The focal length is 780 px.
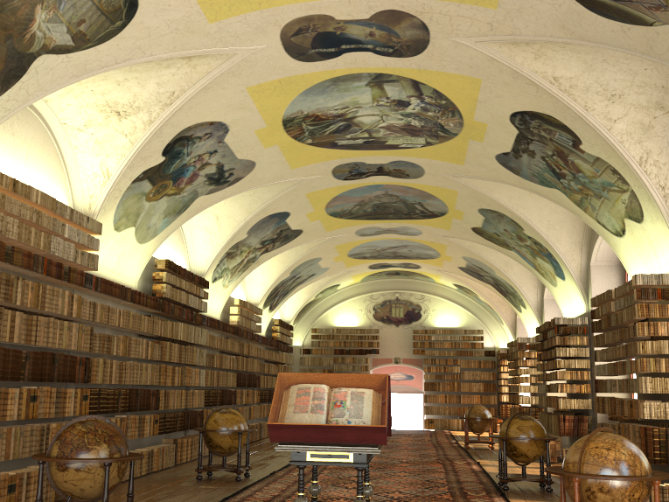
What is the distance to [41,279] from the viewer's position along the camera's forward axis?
12834 mm

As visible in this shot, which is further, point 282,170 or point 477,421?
point 477,421

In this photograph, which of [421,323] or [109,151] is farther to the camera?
[421,323]

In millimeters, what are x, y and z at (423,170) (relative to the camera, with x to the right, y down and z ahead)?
(2290, -2084, 20059)

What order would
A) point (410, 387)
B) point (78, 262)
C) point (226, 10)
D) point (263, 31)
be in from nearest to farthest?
point (226, 10) → point (263, 31) → point (78, 262) → point (410, 387)

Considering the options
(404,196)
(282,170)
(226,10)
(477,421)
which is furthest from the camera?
(477,421)

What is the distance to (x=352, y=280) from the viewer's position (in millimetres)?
38556

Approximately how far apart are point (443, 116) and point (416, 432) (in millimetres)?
21233

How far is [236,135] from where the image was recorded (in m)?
16.1

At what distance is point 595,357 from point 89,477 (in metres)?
11.4

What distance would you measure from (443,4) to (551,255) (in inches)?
477

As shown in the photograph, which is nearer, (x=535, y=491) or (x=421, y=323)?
(x=535, y=491)

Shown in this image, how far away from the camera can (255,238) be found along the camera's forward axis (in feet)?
77.8

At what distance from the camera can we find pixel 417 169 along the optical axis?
65.8 ft

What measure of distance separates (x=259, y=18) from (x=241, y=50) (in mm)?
974

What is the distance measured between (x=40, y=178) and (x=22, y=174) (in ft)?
2.12

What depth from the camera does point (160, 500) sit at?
1232 centimetres

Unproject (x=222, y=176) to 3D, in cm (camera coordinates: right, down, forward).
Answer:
(-259, -173, 1786)

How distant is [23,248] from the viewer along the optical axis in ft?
39.9

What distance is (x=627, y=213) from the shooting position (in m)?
15.2

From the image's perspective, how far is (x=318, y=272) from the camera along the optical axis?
3336 cm

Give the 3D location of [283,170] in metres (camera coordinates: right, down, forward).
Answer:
(-1.26, -2.01, 19.20)

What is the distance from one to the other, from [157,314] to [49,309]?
6310mm
